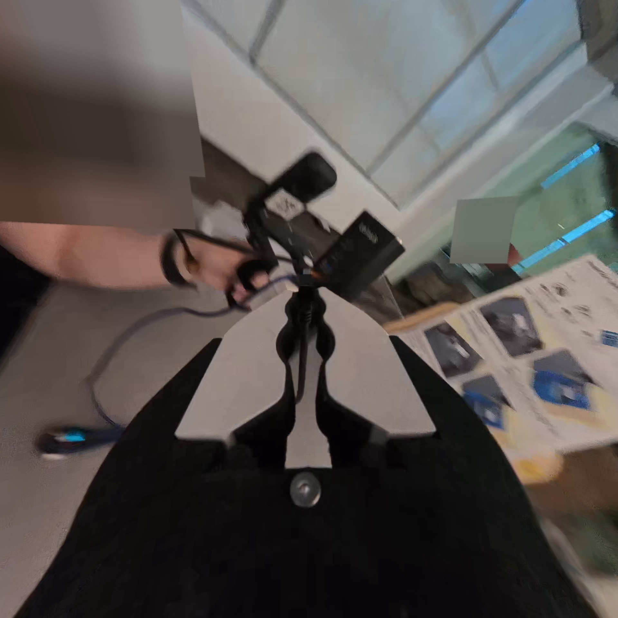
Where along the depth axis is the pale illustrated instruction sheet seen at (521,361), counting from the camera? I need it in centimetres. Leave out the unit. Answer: 46.7
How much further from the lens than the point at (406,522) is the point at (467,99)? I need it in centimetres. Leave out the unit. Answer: 257.9
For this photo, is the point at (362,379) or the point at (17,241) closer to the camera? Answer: point at (362,379)
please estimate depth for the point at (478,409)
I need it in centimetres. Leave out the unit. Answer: 46.9
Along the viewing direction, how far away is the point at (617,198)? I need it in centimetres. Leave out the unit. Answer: 376.8
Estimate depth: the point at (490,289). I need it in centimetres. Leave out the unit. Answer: 398.4
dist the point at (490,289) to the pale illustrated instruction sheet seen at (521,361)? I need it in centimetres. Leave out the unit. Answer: 427.5
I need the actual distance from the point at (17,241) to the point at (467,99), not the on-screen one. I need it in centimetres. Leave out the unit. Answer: 364.5
